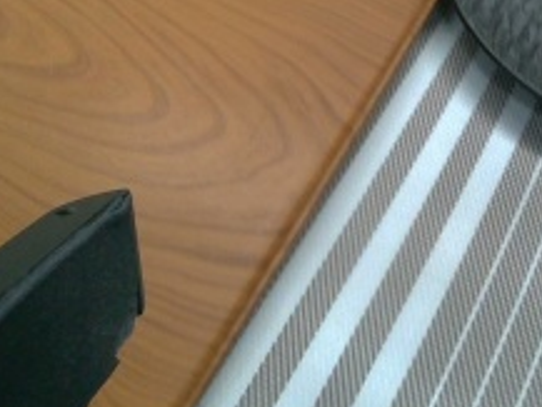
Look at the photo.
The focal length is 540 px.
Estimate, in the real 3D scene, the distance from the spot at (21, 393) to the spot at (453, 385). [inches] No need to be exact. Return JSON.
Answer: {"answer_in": 6}
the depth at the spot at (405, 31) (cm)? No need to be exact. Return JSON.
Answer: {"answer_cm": 24}
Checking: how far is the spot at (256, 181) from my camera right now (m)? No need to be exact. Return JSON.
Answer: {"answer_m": 0.22}
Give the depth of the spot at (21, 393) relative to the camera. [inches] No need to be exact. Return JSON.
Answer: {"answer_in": 3}
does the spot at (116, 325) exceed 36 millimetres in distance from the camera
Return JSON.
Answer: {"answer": true}
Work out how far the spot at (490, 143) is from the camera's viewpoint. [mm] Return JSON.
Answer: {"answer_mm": 218}
